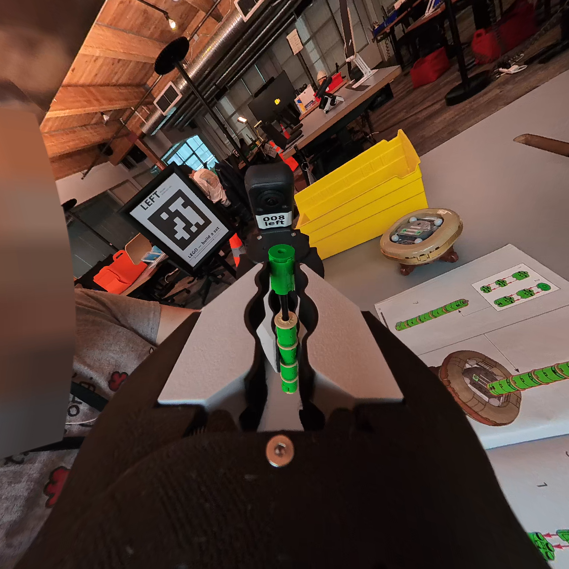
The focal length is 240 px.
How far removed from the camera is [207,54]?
4.942 m

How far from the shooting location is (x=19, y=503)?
245 mm

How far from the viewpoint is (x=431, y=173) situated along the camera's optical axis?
19.96 inches

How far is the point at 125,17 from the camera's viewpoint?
12.284 ft

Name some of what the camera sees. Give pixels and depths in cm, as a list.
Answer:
- ringed stalk [287, 354]: 19.5 cm
- round tan base model [420, 237]: 32.0 cm
- yellow bin [360, 197]: 40.8 cm
- cylinder [281, 271]: 14.0 cm

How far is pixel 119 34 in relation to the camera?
12.458 feet

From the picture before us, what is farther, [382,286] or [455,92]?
[455,92]

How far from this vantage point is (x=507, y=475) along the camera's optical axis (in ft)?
0.562

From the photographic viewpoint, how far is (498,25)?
2407mm

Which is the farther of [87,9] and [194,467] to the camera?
[87,9]

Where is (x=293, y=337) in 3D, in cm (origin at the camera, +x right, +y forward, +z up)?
(0.7, 18.3, -4.1)

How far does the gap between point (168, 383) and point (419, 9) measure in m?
6.577

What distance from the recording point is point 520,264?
0.882 feet

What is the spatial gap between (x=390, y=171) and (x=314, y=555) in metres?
0.639

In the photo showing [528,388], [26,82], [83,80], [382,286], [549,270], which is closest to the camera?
[528,388]

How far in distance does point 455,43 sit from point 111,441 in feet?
11.355

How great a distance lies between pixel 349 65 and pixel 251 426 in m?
3.953

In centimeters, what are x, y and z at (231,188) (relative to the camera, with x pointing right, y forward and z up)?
(-70.7, 318.8, 127.6)
